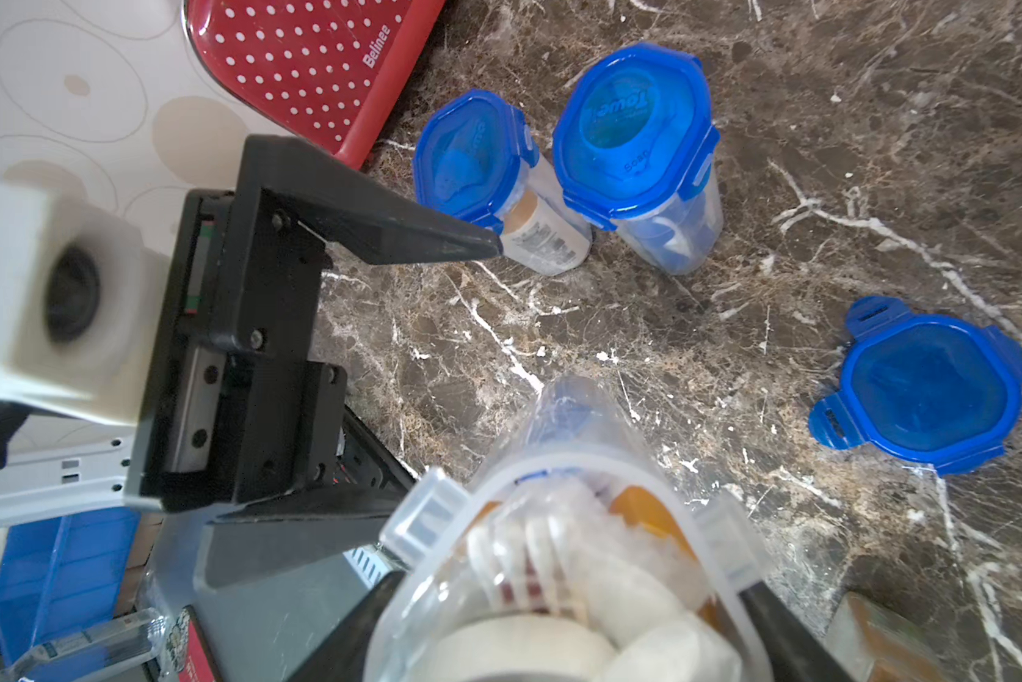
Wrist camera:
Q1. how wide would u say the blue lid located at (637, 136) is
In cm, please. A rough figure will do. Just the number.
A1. 9

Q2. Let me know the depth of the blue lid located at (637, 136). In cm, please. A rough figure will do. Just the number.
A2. 21

